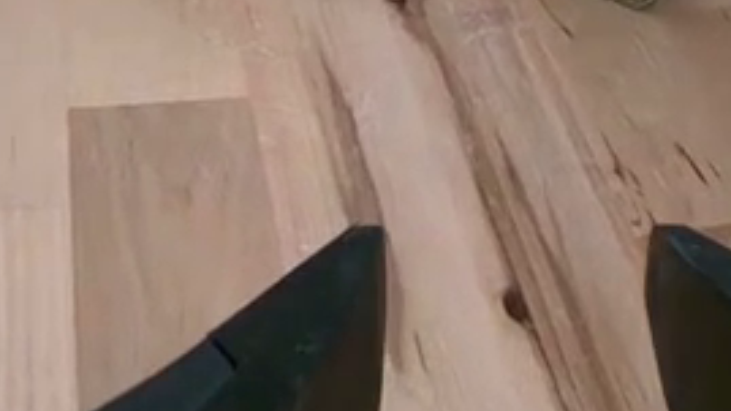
Q1. is the spot at pixel <449, 368> more distant from the lens than the spot at pixel <419, 112>
Answer in JSON.
A1. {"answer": false}

Q2. Is the spot at pixel <580, 287> nearer to the camera than the spot at pixel <710, 246>, or the other way round? Answer in JSON.
A2. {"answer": "spot at pixel <710, 246>"}

Q3. How far away does the spot at pixel <718, 306> sit from the point where this was shot (cm)? Round it. Answer in JSON.
A3. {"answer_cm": 8}

Q4. distance from the spot at pixel <580, 287> to the spot at pixel <419, 112> (cm)? Round it. Answer in JSON.
A4. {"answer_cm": 6}

Q5. Order the spot at pixel <479, 387> and the spot at pixel <702, 317> by distance to the camera: which is closest? Answer in JSON.
A5. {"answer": "spot at pixel <702, 317>"}

Q6. Distance, the spot at pixel <710, 246> to the spot at pixel <479, 387> (cm)? Round it. Answer in JSON.
A6. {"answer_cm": 10}

Q7. Work out how far the spot at pixel <449, 368> is from the spot at pixel <702, 317>. Answer in cm. Round it. Answer in JSON.
A7. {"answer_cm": 11}

